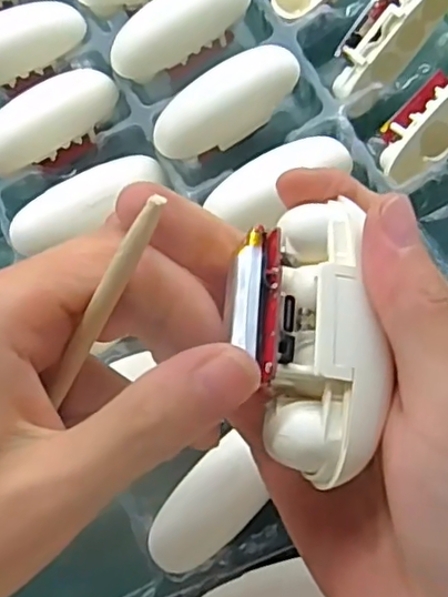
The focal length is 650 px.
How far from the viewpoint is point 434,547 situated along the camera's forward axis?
133 mm

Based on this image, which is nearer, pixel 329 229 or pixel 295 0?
pixel 329 229

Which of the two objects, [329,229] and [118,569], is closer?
[329,229]

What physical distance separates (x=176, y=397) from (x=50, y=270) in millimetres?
39

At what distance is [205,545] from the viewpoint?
23.5 cm

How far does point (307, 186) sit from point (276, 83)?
126 millimetres

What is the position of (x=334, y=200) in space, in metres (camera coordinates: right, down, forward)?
(0.027, -0.024, 0.159)

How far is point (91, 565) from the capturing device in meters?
0.26

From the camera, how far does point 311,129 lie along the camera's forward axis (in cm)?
26.6

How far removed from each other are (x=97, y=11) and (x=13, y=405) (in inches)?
8.69

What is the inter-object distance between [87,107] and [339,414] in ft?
0.65

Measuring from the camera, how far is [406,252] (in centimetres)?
14.1

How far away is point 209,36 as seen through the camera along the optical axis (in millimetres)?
284

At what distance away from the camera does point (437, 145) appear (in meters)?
0.26

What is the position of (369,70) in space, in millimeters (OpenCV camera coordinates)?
(61, -96, 268)

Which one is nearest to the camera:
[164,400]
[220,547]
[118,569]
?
[164,400]

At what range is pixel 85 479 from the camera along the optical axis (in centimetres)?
13.1

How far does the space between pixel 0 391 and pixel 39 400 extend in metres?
0.01

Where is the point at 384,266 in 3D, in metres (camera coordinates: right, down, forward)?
(0.035, -0.007, 0.141)

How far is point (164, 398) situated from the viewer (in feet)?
0.43

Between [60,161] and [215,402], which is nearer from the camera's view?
[215,402]

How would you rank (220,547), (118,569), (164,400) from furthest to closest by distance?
1. (118,569)
2. (220,547)
3. (164,400)

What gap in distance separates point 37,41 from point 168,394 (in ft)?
0.70
